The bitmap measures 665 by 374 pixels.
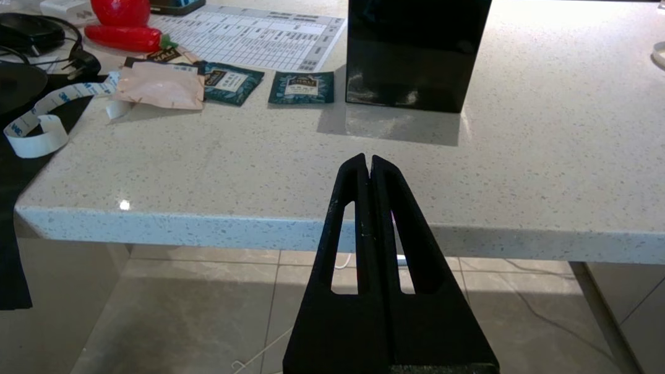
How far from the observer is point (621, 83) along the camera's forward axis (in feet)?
1.71

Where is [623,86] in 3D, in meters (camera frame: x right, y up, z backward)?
(0.377, 0.130, -0.516)

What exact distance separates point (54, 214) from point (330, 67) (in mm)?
362

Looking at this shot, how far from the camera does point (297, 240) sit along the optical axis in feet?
1.13

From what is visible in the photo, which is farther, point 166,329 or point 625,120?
point 166,329

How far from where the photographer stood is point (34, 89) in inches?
17.59

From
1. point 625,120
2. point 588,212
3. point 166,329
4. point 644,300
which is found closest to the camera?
point 588,212

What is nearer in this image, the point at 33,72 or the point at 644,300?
the point at 33,72

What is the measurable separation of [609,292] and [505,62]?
1.04 m

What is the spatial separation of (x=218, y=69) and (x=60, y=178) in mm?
229

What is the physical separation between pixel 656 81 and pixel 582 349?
0.97m

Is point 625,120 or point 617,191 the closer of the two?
point 617,191

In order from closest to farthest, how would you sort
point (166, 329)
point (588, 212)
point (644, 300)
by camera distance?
point (588, 212) < point (644, 300) < point (166, 329)

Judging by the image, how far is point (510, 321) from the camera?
1257 millimetres

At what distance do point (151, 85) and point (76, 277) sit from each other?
1.00m

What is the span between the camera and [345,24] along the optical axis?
666 millimetres

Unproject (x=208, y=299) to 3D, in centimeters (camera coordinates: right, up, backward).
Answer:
(-41.3, -37.6, -133.8)

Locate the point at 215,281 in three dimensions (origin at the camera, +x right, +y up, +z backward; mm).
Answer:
(-405, -328, -1390)

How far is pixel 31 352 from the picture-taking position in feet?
3.39

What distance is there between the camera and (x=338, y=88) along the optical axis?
0.50m

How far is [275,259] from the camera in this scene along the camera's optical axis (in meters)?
1.45

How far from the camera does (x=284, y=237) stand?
34.5 centimetres

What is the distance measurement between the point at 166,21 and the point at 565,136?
0.62 meters
